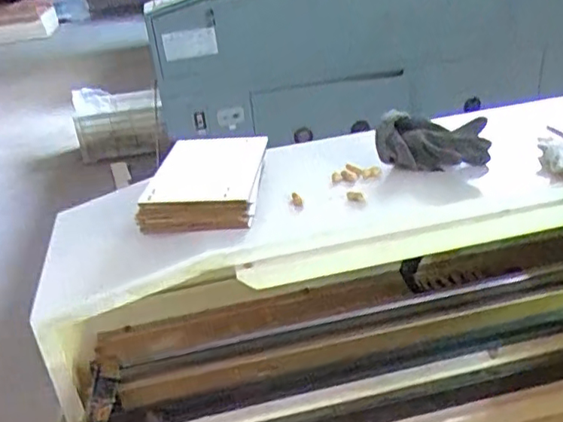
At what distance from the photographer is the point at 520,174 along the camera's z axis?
73.0 centimetres

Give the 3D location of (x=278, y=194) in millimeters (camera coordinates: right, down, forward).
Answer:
(-4, -19, 704)

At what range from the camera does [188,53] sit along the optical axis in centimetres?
169.7

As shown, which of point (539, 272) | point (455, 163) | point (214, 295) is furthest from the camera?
point (214, 295)

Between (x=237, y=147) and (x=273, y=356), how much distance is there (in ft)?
0.886

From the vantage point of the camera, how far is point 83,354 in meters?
0.957

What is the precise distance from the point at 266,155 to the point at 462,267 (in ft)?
1.237

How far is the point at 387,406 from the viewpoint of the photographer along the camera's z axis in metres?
0.778

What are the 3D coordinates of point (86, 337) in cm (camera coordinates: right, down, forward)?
(-31.3, 20.4, 94.7)

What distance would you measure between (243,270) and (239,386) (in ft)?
0.618

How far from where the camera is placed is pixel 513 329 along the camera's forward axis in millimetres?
803

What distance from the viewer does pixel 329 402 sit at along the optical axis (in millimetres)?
774

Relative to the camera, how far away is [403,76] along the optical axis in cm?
206.0

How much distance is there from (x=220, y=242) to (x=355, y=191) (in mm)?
174

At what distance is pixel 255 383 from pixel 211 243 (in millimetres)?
206

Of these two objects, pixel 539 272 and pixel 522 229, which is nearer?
pixel 522 229

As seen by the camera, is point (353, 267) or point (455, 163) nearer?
point (353, 267)

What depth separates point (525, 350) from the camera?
81.1 centimetres

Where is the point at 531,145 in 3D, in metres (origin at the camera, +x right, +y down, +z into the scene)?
(0.324, -0.084, 0.764)

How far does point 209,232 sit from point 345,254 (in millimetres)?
157

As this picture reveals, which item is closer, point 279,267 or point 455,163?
point 279,267

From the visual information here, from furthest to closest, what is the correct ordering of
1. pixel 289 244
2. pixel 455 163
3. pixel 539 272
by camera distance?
pixel 539 272
pixel 455 163
pixel 289 244

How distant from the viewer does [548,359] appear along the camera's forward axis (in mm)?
814
